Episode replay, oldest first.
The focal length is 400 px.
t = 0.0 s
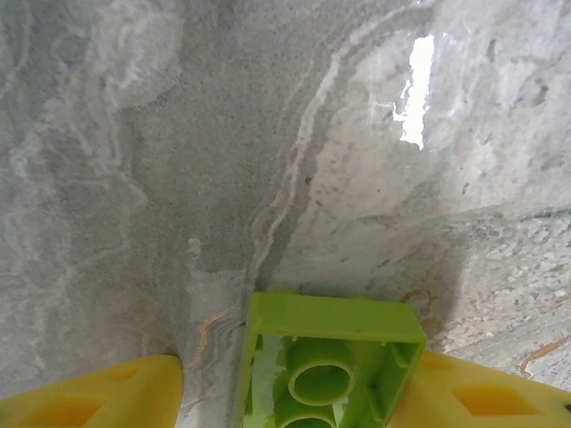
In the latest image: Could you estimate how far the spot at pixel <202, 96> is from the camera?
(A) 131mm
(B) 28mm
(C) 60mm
C
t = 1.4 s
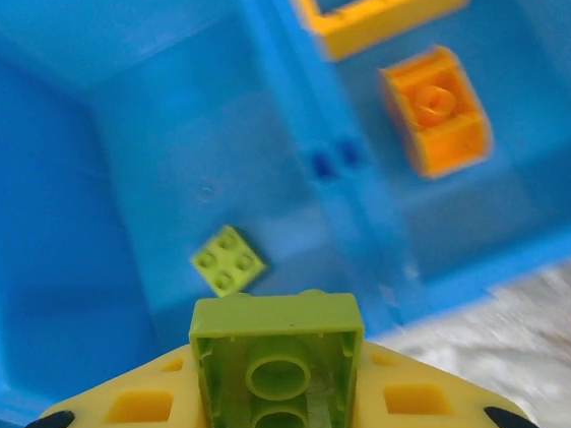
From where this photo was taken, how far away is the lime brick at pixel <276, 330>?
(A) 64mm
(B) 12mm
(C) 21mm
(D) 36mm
A
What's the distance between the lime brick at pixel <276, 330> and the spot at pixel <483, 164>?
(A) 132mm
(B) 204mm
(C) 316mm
B
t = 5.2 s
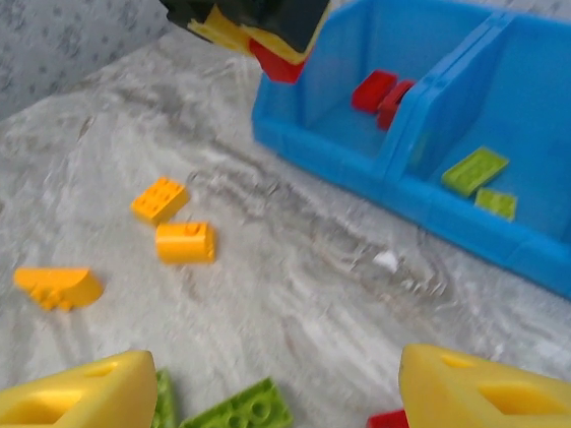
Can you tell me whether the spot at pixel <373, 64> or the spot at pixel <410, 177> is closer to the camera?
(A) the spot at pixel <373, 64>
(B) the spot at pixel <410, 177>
B
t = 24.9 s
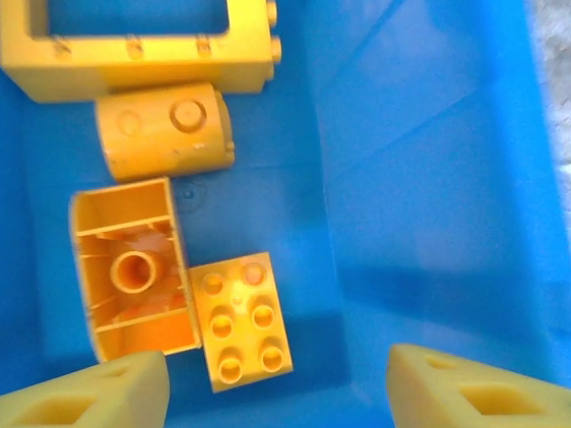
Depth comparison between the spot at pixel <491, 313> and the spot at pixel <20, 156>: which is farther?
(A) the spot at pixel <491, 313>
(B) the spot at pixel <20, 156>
B
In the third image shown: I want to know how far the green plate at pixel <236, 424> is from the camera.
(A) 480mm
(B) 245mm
B
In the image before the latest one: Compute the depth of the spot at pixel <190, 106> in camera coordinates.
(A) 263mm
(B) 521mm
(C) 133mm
B
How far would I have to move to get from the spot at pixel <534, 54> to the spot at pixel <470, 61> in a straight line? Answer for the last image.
12mm
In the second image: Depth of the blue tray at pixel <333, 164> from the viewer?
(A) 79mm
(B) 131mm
B
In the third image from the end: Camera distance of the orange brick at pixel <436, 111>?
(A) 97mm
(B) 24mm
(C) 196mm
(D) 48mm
C
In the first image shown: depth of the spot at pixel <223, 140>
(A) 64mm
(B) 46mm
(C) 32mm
A
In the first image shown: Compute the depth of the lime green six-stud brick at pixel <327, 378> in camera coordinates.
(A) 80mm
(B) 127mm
A
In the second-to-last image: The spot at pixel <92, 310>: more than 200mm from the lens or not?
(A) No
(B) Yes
B
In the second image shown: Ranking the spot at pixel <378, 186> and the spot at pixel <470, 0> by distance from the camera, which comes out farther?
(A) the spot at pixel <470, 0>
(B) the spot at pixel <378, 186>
A
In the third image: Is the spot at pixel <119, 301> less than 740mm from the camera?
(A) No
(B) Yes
B
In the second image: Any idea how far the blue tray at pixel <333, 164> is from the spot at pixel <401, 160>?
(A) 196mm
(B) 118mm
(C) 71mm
B
